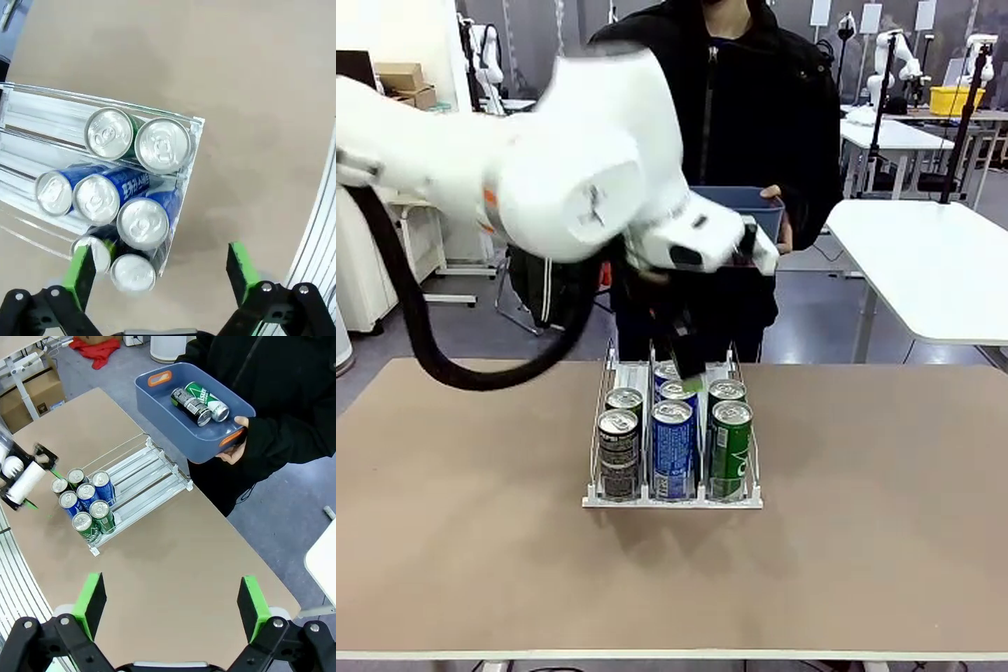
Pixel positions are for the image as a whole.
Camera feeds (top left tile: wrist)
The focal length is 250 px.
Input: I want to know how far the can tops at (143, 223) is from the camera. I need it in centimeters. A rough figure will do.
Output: 24 cm
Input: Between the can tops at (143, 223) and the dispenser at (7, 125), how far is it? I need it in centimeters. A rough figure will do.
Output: 35 cm
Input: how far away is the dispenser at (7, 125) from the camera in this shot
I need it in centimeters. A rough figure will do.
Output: 40 cm
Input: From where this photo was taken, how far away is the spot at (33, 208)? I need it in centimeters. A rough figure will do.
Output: 41 cm
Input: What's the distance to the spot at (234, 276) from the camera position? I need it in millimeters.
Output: 126 mm
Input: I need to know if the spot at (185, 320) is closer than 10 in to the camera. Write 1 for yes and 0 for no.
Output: 0
